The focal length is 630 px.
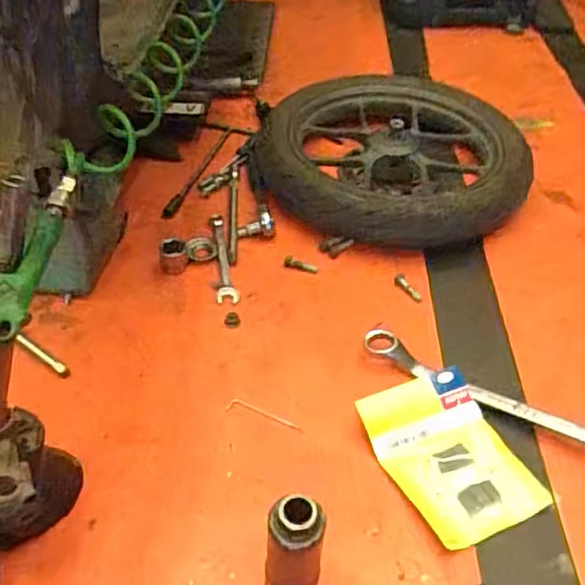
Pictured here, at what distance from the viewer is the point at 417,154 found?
1.16 m

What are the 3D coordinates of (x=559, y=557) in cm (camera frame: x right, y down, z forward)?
(28.3, 28.1, 68.4)

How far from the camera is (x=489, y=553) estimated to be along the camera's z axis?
684 mm

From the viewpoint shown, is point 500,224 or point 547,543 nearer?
point 547,543

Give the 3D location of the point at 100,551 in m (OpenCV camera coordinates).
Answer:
(-0.205, 0.277, 0.678)

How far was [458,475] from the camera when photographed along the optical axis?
2.425 feet

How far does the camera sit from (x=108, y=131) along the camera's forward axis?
0.77 meters

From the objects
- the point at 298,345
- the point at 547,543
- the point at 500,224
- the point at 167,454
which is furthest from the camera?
the point at 500,224

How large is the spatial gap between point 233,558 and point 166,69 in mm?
634

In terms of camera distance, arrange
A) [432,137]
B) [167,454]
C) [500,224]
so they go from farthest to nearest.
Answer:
[432,137] > [500,224] > [167,454]

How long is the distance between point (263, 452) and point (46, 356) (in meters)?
0.33

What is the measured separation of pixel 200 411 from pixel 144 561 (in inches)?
7.63

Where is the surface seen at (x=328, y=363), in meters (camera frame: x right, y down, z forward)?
(0.048, 0.096, 0.857)

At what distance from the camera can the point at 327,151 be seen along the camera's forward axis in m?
1.21

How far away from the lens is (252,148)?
1206 millimetres

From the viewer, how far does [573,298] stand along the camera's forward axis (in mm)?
989

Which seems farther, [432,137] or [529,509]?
[432,137]

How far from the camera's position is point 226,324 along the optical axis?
0.91 metres

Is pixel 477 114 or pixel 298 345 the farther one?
pixel 477 114

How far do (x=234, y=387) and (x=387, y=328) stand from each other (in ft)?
0.76

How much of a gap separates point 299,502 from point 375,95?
3.038 feet

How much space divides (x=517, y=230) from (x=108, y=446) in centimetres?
75.2

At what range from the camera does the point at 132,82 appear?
779 millimetres
